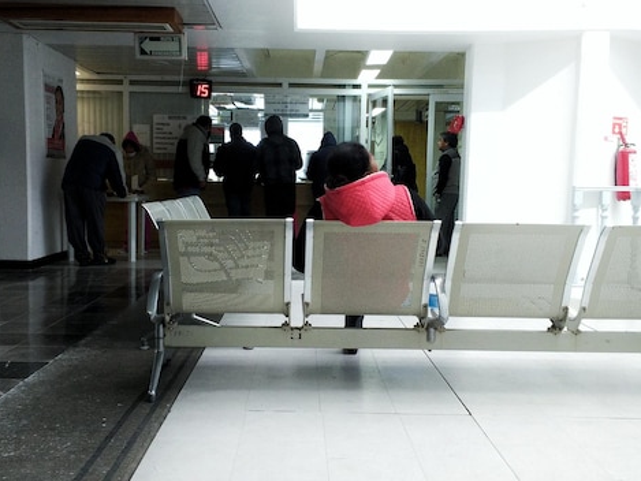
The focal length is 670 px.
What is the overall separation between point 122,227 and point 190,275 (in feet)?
21.3

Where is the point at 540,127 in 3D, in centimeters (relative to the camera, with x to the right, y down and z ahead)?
(222, -114, 687)

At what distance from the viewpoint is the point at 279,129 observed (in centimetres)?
822

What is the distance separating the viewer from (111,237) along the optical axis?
9.45m

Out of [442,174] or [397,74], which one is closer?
[442,174]

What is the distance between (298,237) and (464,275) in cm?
100

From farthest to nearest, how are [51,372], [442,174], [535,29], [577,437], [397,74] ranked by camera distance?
[397,74] → [442,174] → [535,29] → [51,372] → [577,437]

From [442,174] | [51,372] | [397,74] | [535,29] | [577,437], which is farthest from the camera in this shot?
[397,74]

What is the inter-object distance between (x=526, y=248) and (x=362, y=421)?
1183 mm

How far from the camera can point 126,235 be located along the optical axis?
940 centimetres

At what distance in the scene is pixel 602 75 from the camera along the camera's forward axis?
6.45 m

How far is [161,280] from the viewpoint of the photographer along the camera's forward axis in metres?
3.75

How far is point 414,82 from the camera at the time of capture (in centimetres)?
1046

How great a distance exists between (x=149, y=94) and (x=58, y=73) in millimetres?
2294

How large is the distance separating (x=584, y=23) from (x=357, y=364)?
4.31m

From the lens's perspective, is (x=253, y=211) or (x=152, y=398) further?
(x=253, y=211)

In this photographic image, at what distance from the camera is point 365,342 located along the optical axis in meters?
3.33

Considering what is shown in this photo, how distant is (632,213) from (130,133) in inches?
254

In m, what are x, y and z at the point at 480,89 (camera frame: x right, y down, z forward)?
(1.64, -1.55, 6.95)

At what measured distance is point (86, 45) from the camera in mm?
7856

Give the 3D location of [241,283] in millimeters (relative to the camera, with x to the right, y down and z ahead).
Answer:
(-393, 213, 3326)

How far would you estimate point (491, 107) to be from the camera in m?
6.98

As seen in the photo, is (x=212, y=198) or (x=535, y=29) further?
(x=212, y=198)
